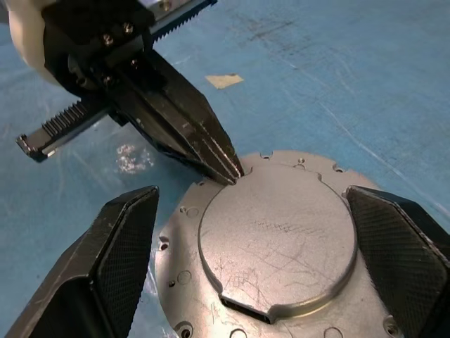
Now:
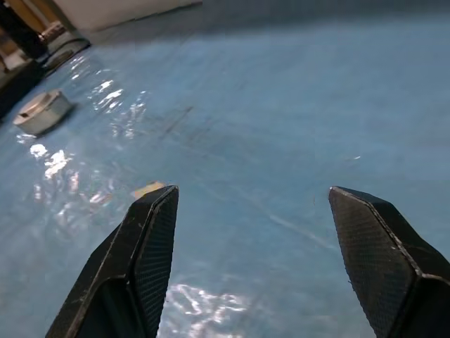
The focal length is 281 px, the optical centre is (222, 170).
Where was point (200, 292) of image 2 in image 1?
hidden
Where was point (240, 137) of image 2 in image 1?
[339, 64]
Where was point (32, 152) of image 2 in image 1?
hidden
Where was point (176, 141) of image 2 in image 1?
[266, 47]
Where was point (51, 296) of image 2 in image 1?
[104, 134]
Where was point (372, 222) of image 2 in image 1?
on the gripper
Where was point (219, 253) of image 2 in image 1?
hidden
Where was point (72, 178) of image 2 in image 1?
hidden
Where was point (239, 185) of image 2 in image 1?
[327, 105]
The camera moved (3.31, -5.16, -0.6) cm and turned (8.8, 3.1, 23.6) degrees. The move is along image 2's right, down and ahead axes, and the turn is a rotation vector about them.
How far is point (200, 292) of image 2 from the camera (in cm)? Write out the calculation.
Match in image 1: hidden, so can't triangulate
Depth ≈ 17.0 cm
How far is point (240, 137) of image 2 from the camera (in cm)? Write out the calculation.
Match in image 1: (339, 64)
Lens distortion: small
Without the rotation = (339, 64) rotated by (-8.8, -3.1, -23.6) degrees = (276, 79)
Parallax in y = 79 - 137 = -58 px
Pixels from centre = 79 - 170 = -91 px
Depth = (focal length × move down - pixels from centre × move ahead) / parallax = (281 × (-5.16) - (-91) × (-0.6)) / (-58) = (-1449.96 - 54.6) / (-58) = -1504.56 / (-58) = 25.9 cm
